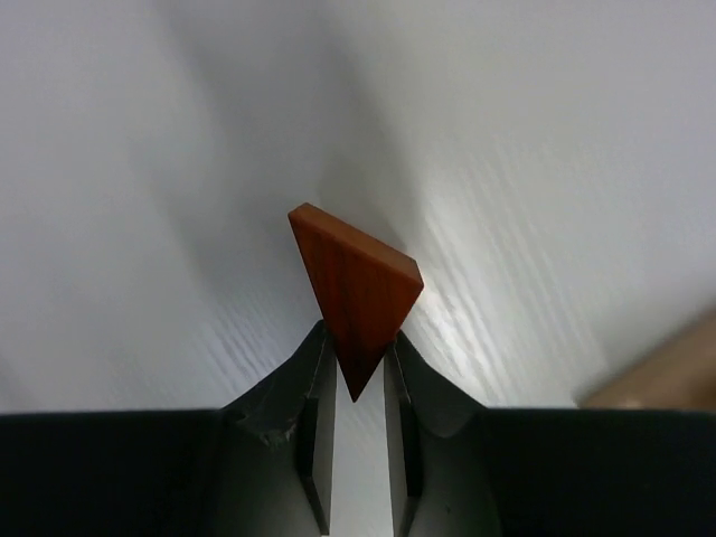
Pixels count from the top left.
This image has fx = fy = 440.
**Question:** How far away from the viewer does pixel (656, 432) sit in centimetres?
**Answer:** 3.2 cm

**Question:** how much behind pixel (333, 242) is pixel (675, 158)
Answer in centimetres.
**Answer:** 2.6 cm

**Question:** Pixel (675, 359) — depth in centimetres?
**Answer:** 15.6 cm

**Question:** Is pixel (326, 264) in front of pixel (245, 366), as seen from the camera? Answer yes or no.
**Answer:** yes

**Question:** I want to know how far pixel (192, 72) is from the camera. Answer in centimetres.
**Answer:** 14.2 cm

